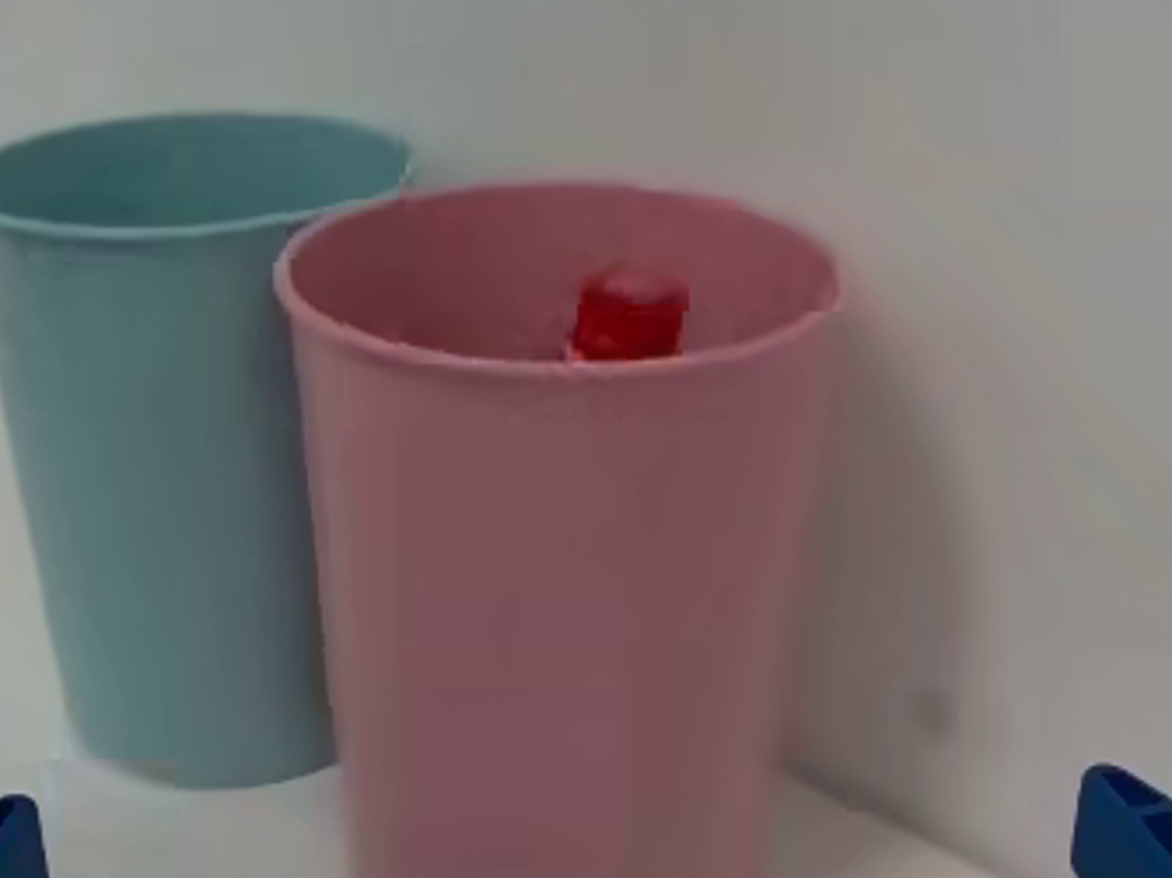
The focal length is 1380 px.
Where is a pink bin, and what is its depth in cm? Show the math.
Location: (558, 659)
Opposite edges: (323, 594), (795, 594)
Size in pixels = 795 − 323 = 472 px
Physical size ≈ 13.7 cm
Distance from the camera = focal length × physical size / size in pixels = 1380 × 13.7 / 472 = 40.1 cm
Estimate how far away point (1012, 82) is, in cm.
39.3
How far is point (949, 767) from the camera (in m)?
0.487
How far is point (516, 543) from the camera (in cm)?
35.2
